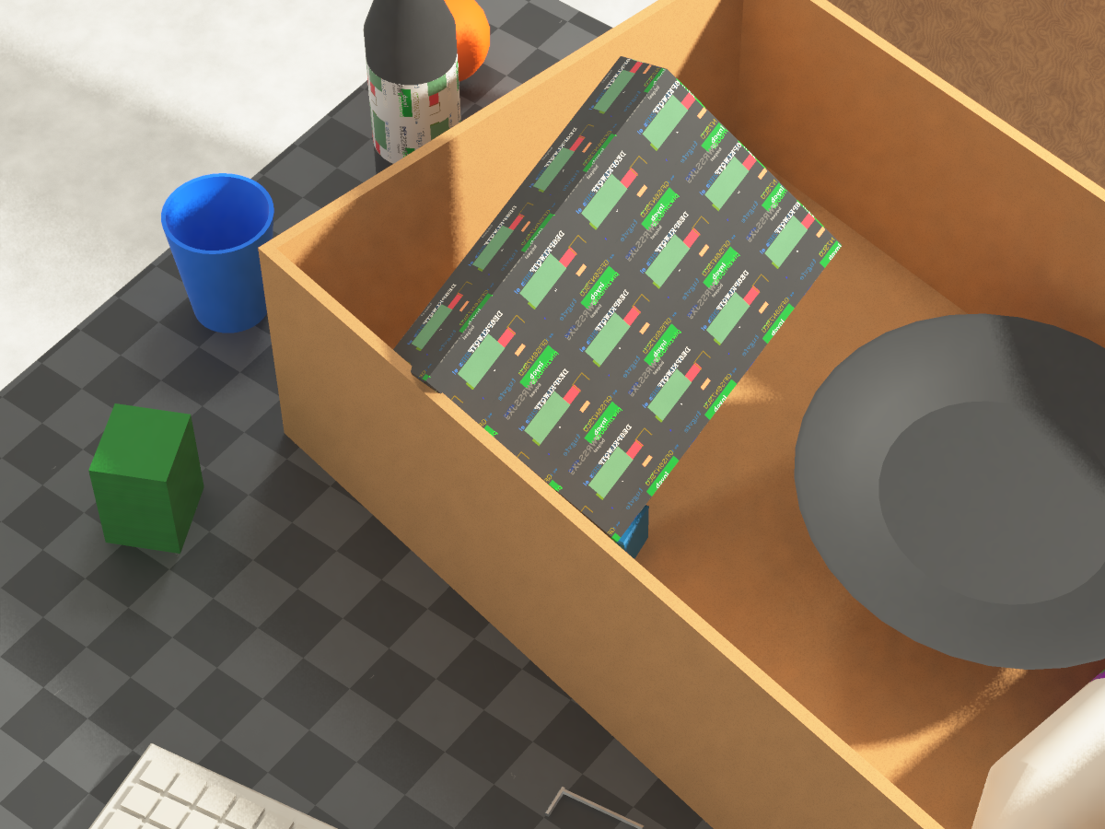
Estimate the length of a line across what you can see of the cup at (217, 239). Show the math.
True span ≈ 10.3 cm
Edge pixels: (217, 173), (217, 331)
Span in pixels = 331 - 173 = 158 px
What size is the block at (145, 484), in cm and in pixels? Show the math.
True span ≈ 8.7 cm
Edge pixels: (136, 547), (156, 410)
Span in pixels = √((156 - 136)² + (547 - 410)²) = 138 px
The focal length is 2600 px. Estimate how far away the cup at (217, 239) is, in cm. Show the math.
Distance from the camera = focal length × true span / span in pixels = 2600 × 10.3 / 158 = 169.5 cm
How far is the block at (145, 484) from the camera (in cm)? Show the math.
Distance from the camera = focal length × true span / span in pixels = 2600 × 8.7 / 138 = 163.9 cm
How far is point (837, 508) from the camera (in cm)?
149.8
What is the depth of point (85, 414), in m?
1.664
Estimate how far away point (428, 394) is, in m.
1.448
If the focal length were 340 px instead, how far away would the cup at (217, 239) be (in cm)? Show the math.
Distance from the camera = focal length × true span / span in pixels = 340 × 10.3 / 158 = 22.2 cm
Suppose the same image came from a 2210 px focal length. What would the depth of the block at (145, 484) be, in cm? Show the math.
Distance from the camera = focal length × true span / span in pixels = 2210 × 8.7 / 138 = 139.3 cm
